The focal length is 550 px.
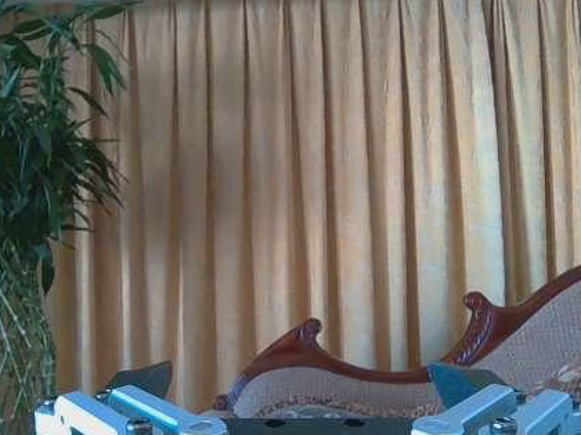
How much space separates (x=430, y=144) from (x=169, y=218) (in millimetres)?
1213

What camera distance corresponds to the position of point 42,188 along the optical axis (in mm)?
1760

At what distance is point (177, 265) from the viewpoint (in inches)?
96.68

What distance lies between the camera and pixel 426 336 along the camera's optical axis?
2.358 metres

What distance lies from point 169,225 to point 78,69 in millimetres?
852

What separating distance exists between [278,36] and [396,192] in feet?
2.914

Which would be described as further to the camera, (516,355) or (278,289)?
(278,289)

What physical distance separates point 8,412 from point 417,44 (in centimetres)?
219.4

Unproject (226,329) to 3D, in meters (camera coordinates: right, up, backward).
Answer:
(-0.290, -0.505, -2.420)

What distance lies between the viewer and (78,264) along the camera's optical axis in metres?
2.458

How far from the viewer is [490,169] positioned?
2.368m

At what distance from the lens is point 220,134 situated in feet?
8.181

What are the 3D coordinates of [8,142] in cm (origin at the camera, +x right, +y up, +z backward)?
(-90.5, 24.0, -173.2)

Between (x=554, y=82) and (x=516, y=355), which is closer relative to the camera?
(x=516, y=355)

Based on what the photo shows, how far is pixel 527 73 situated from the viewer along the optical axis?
2.462 m

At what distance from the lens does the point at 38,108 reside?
1.903 m

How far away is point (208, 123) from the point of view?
2.504 meters

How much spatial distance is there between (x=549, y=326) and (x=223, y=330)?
4.345 feet

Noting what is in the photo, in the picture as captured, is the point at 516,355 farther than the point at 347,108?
No

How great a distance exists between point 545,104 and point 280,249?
52.77 inches

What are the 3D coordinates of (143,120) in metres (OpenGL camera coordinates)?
(-0.679, 0.444, -2.513)
